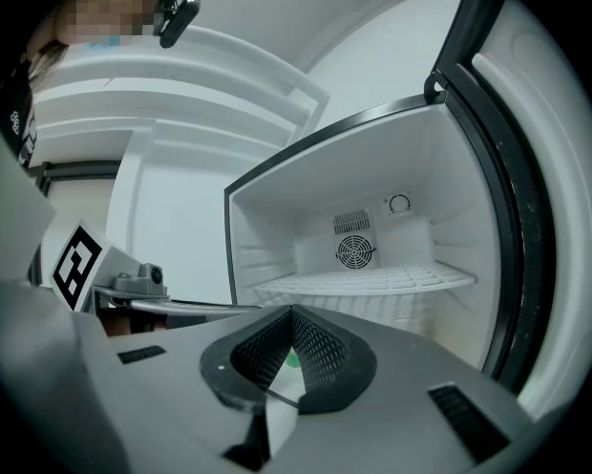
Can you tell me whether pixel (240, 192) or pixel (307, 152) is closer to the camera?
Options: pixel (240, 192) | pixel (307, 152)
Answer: pixel (307, 152)
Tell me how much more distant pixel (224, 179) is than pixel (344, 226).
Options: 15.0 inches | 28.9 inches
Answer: 15.0 inches
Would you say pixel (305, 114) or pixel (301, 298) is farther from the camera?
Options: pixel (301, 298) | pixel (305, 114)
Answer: pixel (305, 114)
